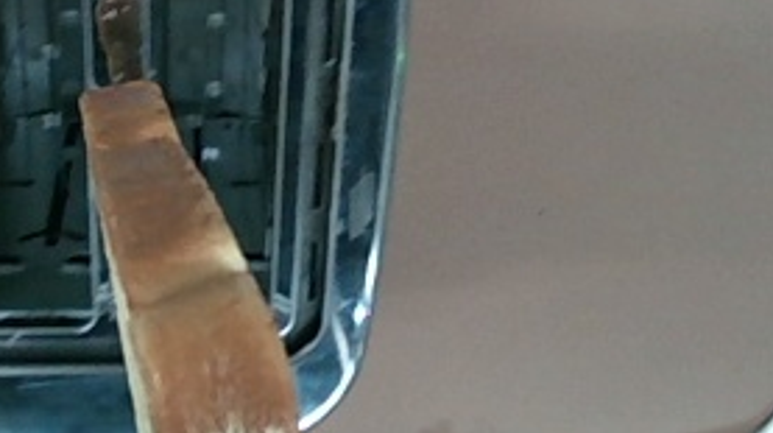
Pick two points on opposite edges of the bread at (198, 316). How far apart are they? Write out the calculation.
Actual size ≈ 2.0 cm
Edges: (120, 331), (262, 304)
Size in the image = √((262 - 120)² + (331 - 304)²) = 145 px
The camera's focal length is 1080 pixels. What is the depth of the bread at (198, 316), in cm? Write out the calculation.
Depth = focal length × actual size / size in the image = 1080 × 2.0 / 145 = 14.9 cm
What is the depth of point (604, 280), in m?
0.55
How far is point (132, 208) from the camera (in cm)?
17.0
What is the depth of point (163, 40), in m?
0.31
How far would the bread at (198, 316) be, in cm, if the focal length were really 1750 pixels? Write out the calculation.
Depth = focal length × actual size / size in the image = 1750 × 2.0 / 145 = 24.1 cm
